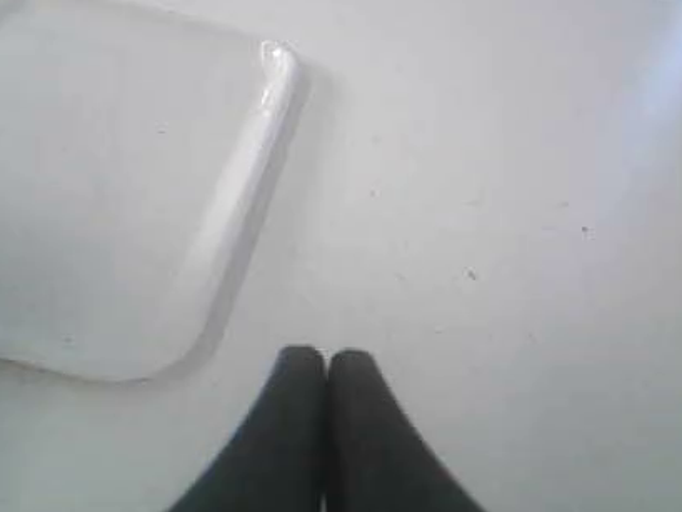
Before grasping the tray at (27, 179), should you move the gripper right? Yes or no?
No
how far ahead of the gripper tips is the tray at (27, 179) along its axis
250 mm
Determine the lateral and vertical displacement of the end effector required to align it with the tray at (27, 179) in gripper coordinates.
Left 131 mm / down 52 mm
